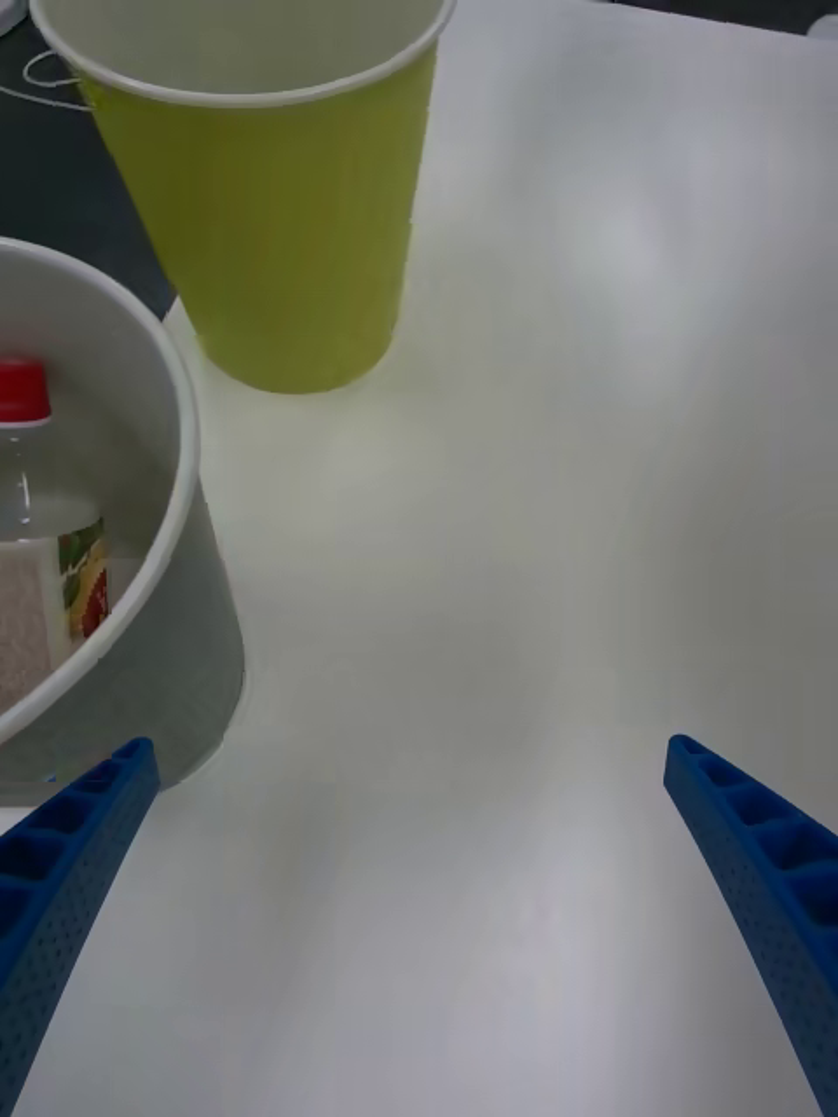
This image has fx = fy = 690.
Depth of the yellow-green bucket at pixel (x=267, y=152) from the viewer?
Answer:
32.4 cm
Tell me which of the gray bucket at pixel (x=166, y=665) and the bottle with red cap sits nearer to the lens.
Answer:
the gray bucket
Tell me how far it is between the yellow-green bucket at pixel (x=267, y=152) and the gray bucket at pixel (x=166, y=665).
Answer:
24.5 cm
